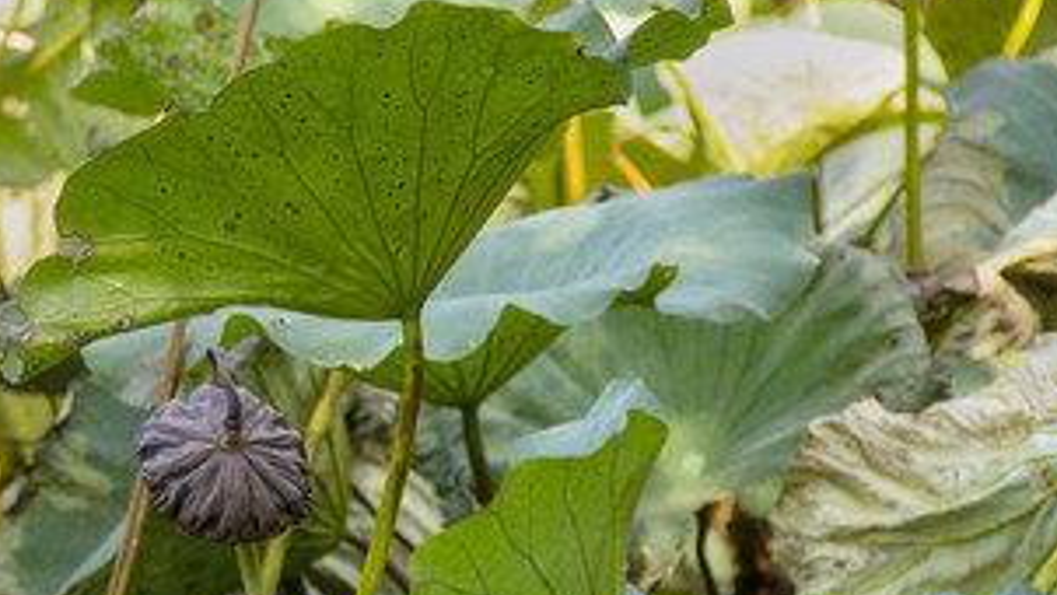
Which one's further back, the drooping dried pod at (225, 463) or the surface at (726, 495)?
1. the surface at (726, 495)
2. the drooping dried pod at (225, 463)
1. the surface at (726, 495)
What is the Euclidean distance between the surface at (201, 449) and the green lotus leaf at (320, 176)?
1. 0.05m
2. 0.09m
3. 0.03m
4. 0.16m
4. 0.16m
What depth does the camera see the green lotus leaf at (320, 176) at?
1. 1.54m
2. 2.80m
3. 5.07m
1. 1.54m
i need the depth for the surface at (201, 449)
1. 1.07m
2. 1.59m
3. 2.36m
2. 1.59m
